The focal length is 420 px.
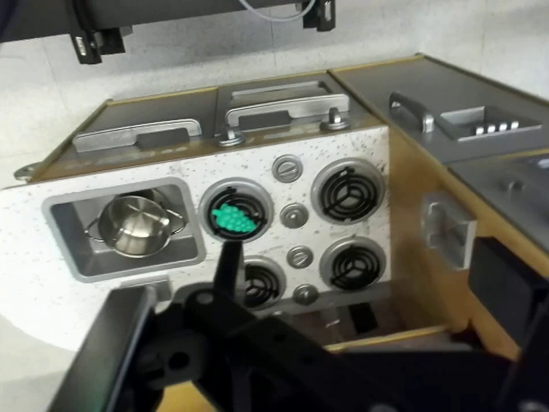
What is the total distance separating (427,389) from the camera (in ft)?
0.269

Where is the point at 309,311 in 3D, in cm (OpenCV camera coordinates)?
(7.0, 21.0, 83.8)

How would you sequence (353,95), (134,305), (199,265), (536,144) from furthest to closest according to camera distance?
(353,95) → (199,265) → (536,144) → (134,305)

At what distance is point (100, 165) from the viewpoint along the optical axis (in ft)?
2.398

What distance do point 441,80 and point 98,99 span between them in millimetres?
897

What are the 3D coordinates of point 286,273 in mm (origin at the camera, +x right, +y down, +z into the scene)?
(24, 131, 818)

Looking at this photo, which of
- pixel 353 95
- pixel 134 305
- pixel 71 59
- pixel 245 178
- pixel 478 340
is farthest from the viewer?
pixel 71 59

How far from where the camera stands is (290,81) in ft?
3.644

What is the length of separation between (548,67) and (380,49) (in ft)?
1.750

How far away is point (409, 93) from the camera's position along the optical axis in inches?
33.17

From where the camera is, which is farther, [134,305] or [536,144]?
[536,144]

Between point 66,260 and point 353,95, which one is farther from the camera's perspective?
point 353,95

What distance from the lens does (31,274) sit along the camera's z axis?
0.784 metres

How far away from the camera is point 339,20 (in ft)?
3.716

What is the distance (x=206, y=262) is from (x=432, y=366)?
2.401 ft

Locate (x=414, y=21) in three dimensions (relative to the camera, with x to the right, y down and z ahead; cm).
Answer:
(38.8, -51.0, 115.0)

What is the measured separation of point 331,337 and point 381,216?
9.55 inches

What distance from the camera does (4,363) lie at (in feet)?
5.236

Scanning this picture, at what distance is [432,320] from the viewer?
648mm

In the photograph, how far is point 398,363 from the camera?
3.55 inches

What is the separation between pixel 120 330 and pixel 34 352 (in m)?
1.787

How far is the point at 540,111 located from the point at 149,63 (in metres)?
0.939

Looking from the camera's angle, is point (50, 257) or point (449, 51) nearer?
point (50, 257)
